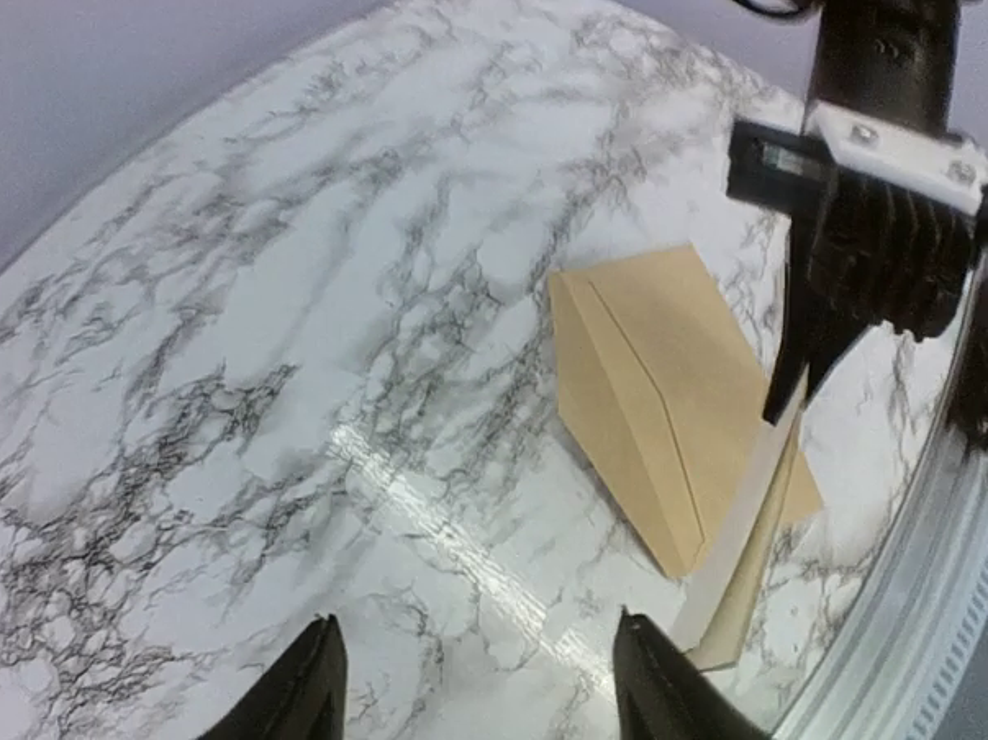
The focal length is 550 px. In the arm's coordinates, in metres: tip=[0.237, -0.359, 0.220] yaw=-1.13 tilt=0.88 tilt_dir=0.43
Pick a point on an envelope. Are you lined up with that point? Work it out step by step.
Envelope: pixel (662, 380)
Where the gripper would land if lowered vertically: (475, 619)
Offset right in the image ≈ 0.124 m
Offset up in the image ≈ 0.144 m
Image right, in the arm's axes = (cos(yaw), sin(yaw)) = (cos(-1.13), sin(-1.13)) = (0.427, -0.904)
Image up, in the arm's axes = (-sin(yaw), cos(yaw)) = (0.904, 0.427)
Move = offset right × image right + offset up × image up = 0.124 × (0.427, -0.904) + 0.144 × (0.904, 0.427) = (0.183, -0.051) m
Target = tip + move = (0.237, -0.359) + (0.183, -0.051) = (0.420, -0.410) m
Distance to move = √(0.183² + (-0.051)²) = 0.190 m
Lined up (within 0.02 m)? 0.190 ≥ 0.02, so no
